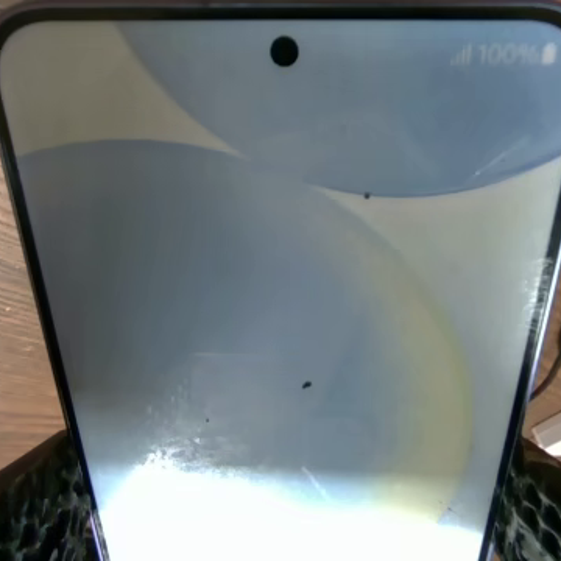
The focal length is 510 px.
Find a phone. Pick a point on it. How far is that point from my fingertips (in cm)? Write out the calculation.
Where the fingertips would meet: at (297, 460), depth ≈ 9.5 cm
Phone: at (287, 267), depth ≈ 7.1 cm
Forward = object depth − fingertip depth = 7.1 − 9.5 = -2.4 cm
Right of the fingertips ≈ -0.1 cm
Down from the fingertips ≈ -3.6 cm
Straight-line distance = √(forward² + right² + down²) = √((-2.4)² + (-0.1)² + (-3.6)²) = 4.3 cm
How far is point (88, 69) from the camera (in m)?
0.06
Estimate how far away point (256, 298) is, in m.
0.07
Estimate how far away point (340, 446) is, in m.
0.08
